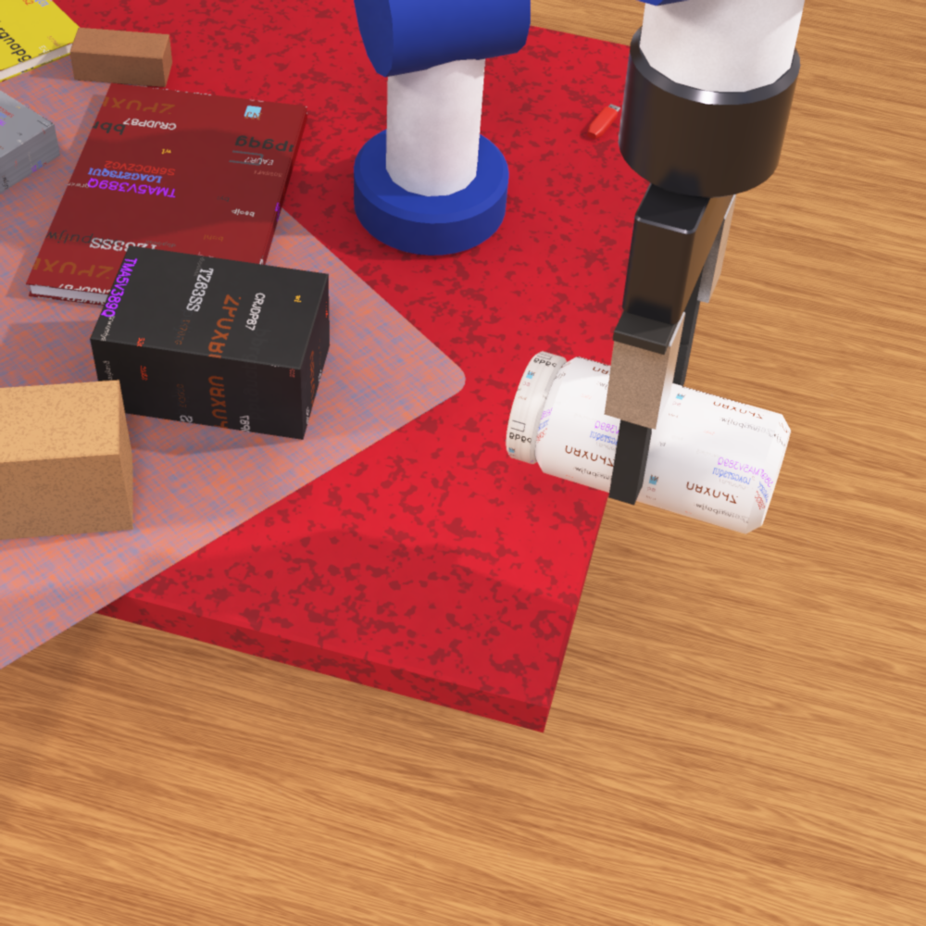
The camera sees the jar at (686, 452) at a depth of 0.728 m.
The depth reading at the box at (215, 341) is 0.852 m.
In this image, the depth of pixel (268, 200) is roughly 1.001 m.
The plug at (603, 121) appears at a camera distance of 1.076 m.
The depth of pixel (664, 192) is 0.615 m.
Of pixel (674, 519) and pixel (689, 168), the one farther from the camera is pixel (674, 519).
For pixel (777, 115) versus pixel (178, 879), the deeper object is pixel (178, 879).
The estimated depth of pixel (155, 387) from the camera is 0.873 m.
